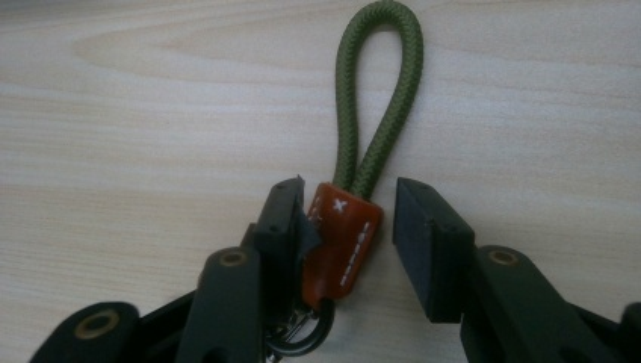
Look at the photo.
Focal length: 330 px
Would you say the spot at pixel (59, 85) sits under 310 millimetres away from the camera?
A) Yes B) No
A
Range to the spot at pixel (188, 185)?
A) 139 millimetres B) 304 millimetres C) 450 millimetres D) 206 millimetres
A
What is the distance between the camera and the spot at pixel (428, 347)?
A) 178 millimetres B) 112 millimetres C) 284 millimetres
B
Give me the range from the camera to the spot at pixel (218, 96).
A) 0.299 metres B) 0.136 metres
B
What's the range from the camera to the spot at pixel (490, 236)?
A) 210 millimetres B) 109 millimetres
B
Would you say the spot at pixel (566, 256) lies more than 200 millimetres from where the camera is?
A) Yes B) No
B
